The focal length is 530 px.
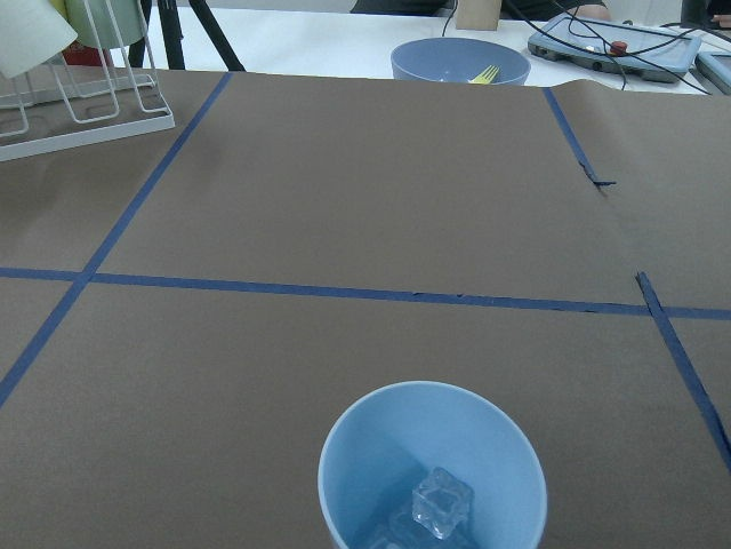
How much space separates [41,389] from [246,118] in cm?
36.7

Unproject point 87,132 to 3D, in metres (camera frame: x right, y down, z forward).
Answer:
(-0.274, -0.143, 0.522)

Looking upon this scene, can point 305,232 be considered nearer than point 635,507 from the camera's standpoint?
No

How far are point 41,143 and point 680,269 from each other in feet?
1.876

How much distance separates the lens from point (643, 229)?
0.438 m

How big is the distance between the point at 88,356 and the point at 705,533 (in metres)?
0.347

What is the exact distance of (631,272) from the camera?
1.298 feet

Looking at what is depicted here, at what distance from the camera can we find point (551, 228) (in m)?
0.436

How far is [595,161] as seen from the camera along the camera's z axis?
1.714ft

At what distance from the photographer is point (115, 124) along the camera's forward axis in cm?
55.5

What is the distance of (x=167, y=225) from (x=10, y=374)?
16.0 cm

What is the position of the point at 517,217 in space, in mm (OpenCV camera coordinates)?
(128, -50, 446)

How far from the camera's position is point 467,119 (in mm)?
588

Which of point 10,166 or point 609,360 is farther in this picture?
point 10,166

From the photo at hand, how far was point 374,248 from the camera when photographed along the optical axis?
0.410 m

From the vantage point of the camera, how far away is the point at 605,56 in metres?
0.969

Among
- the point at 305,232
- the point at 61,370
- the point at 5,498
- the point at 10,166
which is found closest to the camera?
the point at 5,498

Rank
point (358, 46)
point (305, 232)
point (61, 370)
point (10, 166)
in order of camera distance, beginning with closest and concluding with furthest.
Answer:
point (61, 370) < point (305, 232) < point (10, 166) < point (358, 46)

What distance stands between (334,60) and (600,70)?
0.496 metres

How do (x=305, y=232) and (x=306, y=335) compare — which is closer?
(x=306, y=335)

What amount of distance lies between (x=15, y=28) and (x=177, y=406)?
14.47 inches

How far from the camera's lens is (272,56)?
1.010 m

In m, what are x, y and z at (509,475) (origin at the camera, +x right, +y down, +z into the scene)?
(0.054, 0.074, 0.199)
